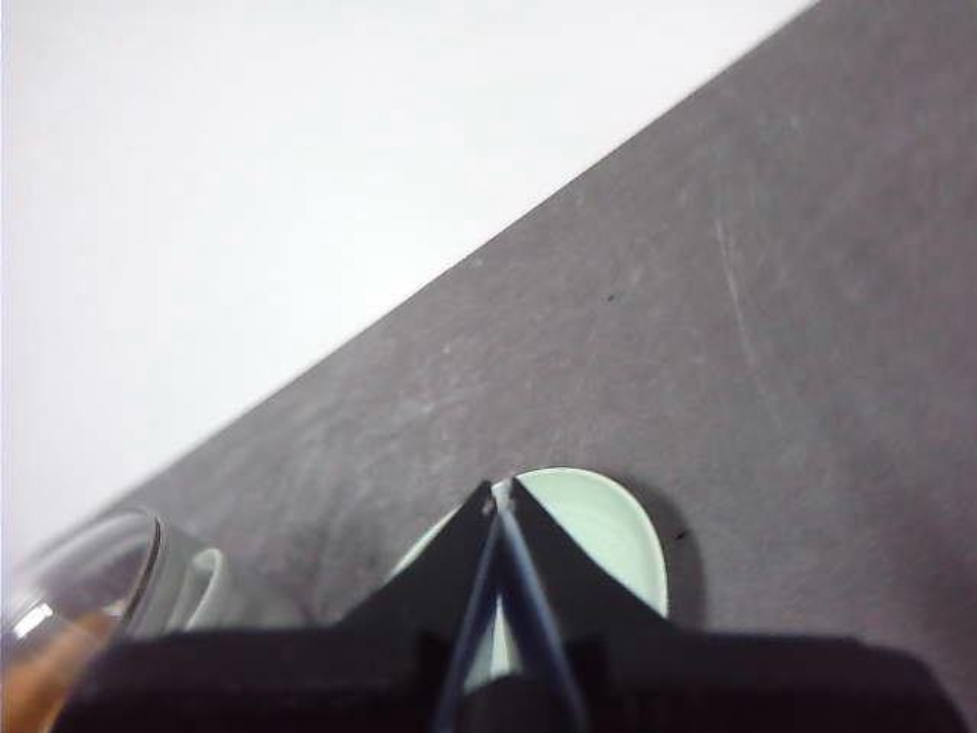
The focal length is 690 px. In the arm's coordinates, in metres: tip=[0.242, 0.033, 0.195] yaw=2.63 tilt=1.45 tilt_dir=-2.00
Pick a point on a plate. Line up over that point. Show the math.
Plate: pixel (603, 535)
Going straight down, the gripper lands: below the picture
Gap right in the picture ≈ -0.044 m
Gap up in the picture ≈ 0.162 m
Picture right, in the arm's axes = (cos(yaw), sin(yaw)) = (cos(2.63), sin(2.63)) = (-0.872, 0.490)
Picture up, in the arm's axes = (-sin(yaw), cos(yaw)) = (-0.490, -0.872)
Move = gap right * picture right + gap up * picture up = -0.044 * (-0.872, 0.490) + 0.162 * (-0.490, -0.872) = (-0.041, -0.163) m
Target = tip + move = (0.242, 0.033) + (-0.041, -0.163) = (0.201, -0.130) m
Distance to move = sqrt((-0.041)^2 + (-0.163)^2) = 0.168 m
Lined up to begin with (within 0.02 m)? 0.168 >= 0.02, so no
